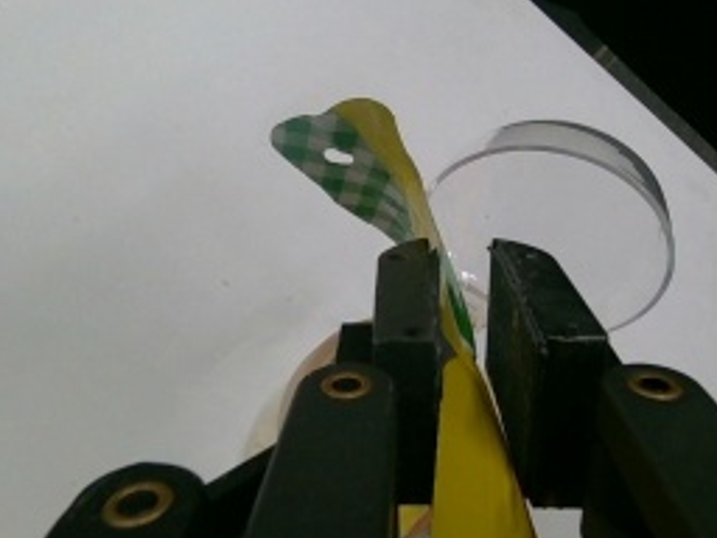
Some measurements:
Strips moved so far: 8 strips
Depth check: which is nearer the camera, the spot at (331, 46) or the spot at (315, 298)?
The spot at (315, 298).
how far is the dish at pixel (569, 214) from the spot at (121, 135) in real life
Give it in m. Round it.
0.24 m.
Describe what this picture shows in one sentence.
Black gripper jaws are around a thin yellow strip with a green checkered section, with a clear round dish-like object behind them on a white surface.
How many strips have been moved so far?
So far, 8 strips have been moved.
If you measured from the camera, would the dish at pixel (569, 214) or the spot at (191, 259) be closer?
The dish at pixel (569, 214).
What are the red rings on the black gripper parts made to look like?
The rings on the gripper are not red; they are a brassy gold colour.
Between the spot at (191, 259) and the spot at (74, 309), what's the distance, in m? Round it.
0.06 m.
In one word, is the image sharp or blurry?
Blurry
